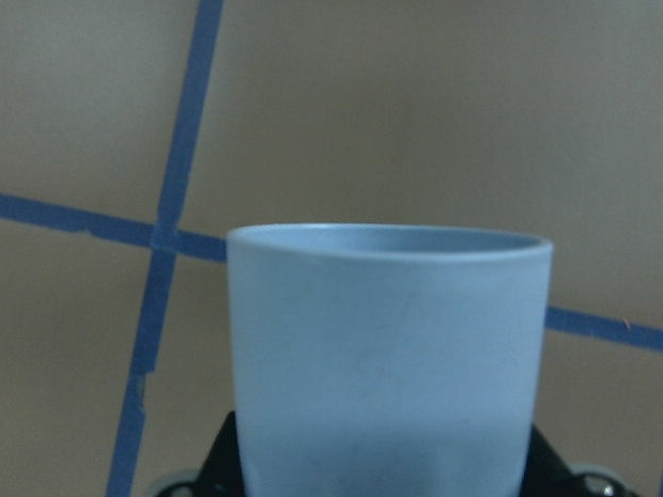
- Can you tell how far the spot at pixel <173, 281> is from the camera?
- 20.5cm
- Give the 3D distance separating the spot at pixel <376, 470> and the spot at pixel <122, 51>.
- 18.8cm
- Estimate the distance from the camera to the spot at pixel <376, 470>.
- 10.5cm
